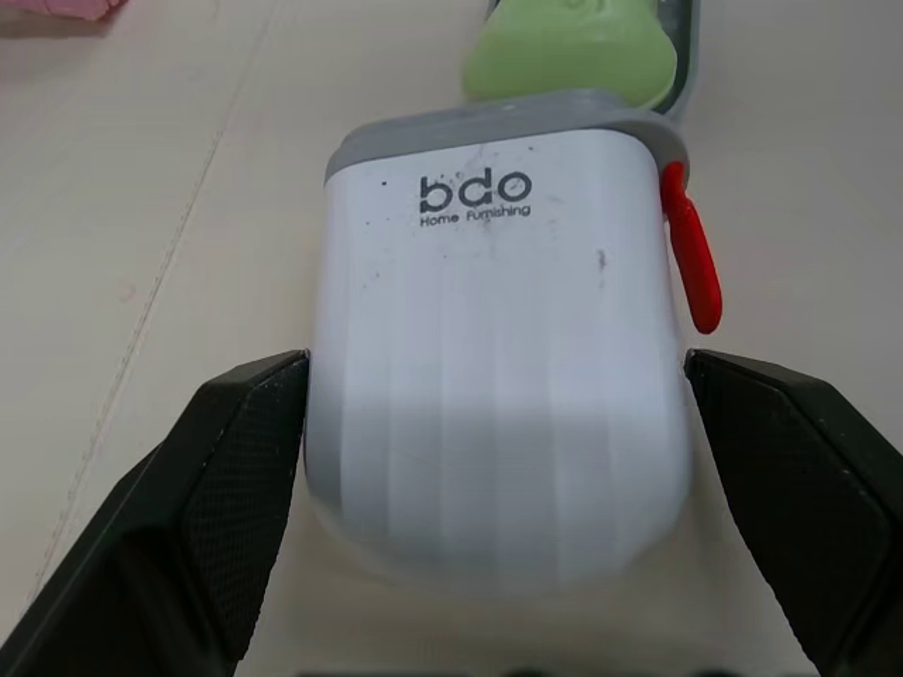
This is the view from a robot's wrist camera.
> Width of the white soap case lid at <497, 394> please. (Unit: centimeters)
5.9cm
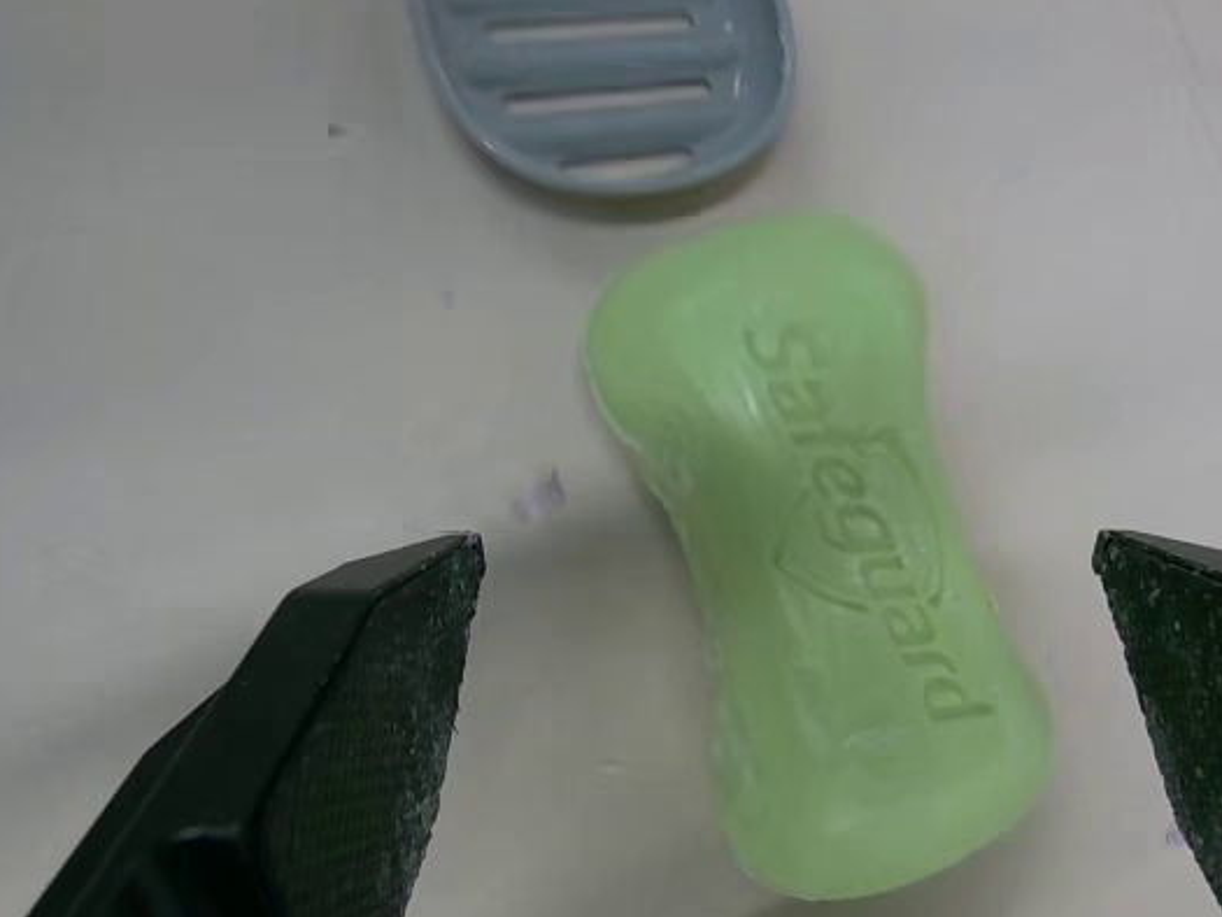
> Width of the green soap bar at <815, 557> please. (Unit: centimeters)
3.7cm
